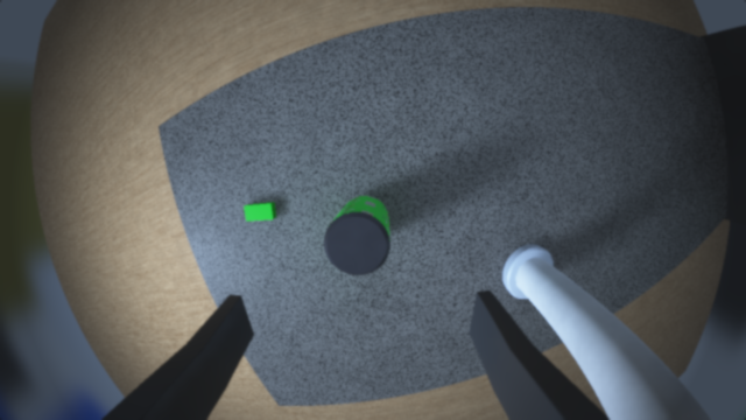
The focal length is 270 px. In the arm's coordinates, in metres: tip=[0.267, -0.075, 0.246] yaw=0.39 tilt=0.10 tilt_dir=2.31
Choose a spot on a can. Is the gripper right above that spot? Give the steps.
Can: at (359, 237)
Going straight down, the gripper lands at: (378, 198)
Gap right in the image ≈ -0.015 m
Gap up in the image ≈ -0.020 m
Image right, in the arm's axes = (cos(yaw), sin(yaw)) = (cos(0.39), sin(0.39)) = (0.925, 0.380)
Image up, in the arm's axes = (-sin(yaw), cos(yaw)) = (-0.380, 0.925)
Move = gap right * image right + gap up * image up = -0.015 * (0.925, 0.380) + (-0.020) * (-0.380, 0.925) = (-0.006, -0.024) m
New position = tip + move = (0.267, -0.075) + (-0.006, -0.024) = (0.261, -0.099) m
Length of the move = sqrt((-0.006)^2 + (-0.024)^2) = 0.025 m
Lined up (within 0.02 m)? 0.025 >= 0.02, so no
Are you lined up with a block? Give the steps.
Block: at (260, 211)
Going straight down, the gripper lands at: (378, 198)
Gap right in the image ≈ -0.172 m
Gap up in the image ≈ -0.013 m
Image right, in the arm's axes = (cos(yaw), sin(yaw)) = (cos(0.39), sin(0.39)) = (0.925, 0.380)
Image up, in the arm's axes = (-sin(yaw), cos(yaw)) = (-0.380, 0.925)
Move = gap right * image right + gap up * image up = -0.172 * (0.925, 0.380) + (-0.013) * (-0.380, 0.925) = (-0.154, -0.077) m
New position = tip + move = (0.267, -0.075) + (-0.154, -0.077) = (0.113, -0.152) m
Length of the move = sqrt((-0.154)^2 + (-0.077)^2) = 0.172 m
Lined up (within 0.02 m)? 0.172 >= 0.02, so no
